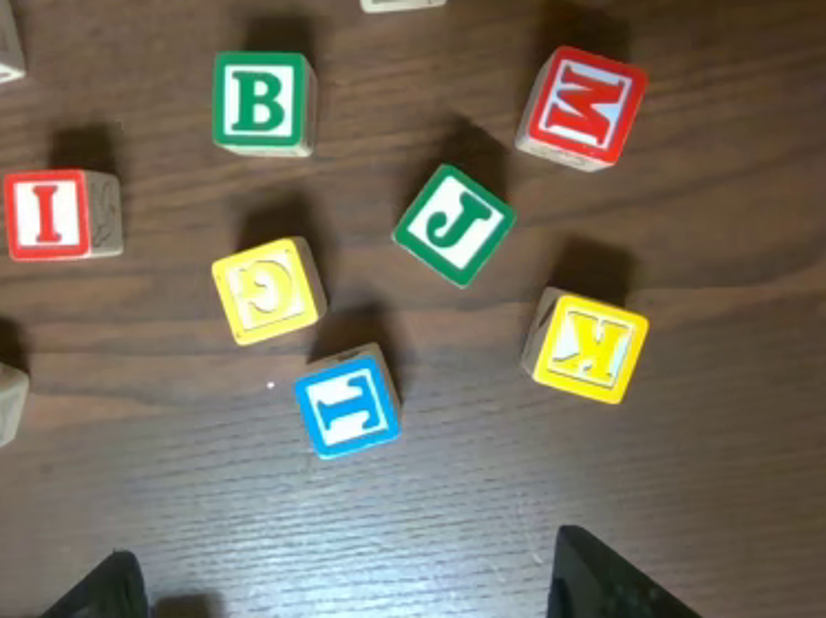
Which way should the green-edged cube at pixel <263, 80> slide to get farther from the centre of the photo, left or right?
left

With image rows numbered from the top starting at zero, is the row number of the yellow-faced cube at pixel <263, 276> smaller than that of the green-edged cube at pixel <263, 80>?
no

